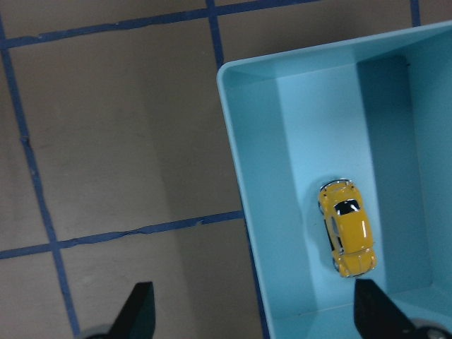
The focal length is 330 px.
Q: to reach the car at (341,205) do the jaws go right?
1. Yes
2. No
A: 1.
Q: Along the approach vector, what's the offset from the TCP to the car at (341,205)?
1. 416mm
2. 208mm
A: 2.
